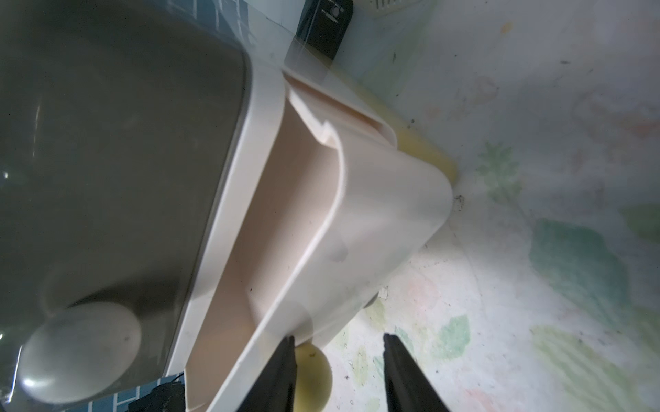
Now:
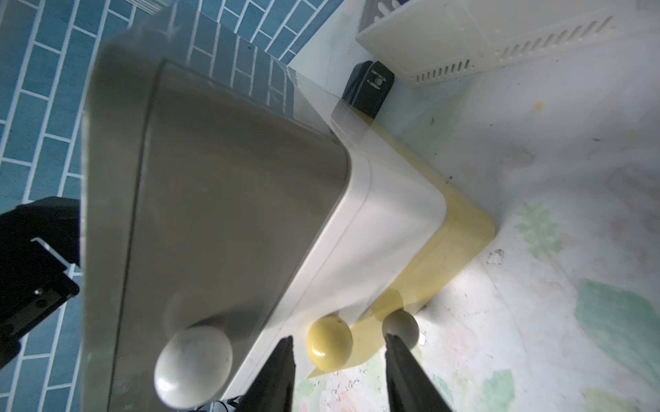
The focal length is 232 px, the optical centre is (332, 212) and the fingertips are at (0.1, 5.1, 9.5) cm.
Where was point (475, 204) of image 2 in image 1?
[436, 148]
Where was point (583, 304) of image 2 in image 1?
[538, 244]
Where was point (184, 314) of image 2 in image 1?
[64, 290]
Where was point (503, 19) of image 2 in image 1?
out of view
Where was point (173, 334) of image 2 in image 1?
[49, 315]
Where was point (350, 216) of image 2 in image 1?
[267, 145]
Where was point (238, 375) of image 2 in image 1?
[177, 350]
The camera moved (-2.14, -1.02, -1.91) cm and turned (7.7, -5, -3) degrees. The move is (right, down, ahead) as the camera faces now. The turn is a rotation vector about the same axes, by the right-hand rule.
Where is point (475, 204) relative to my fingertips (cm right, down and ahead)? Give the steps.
Same point in image 1: (436, 148)
Lens distortion: small, but non-square pixels can throw off triangulation
Estimated depth: about 17.8 cm
Right of the camera = (x - centre x) * depth / focal length = (475 - 332) * 17.8 / 232 = 11.0 cm
Down from the camera = (y - centre y) * depth / focal length = (204 - 212) * 17.8 / 232 = -0.6 cm
From the fingertips = (right, down, depth) - fingertips = (11.0, -0.6, 17.8) - (0.1, 5.1, 9.5) = (10.9, -5.7, 8.3) cm
Between the fingers? no
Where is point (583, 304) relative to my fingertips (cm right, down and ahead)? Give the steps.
Same point in image 1: (538, 244)
Lens distortion: small, but non-square pixels can throw off triangulation
Estimated depth: about 13.3 cm
Right of the camera: about 14.5 cm
Down from the camera: about 4.9 cm
From the fingertips = (right, down, depth) - fingertips = (14.5, 4.9, 13.3) - (0.1, 5.1, 9.5) = (14.4, -0.2, 3.8) cm
Between the fingers? no
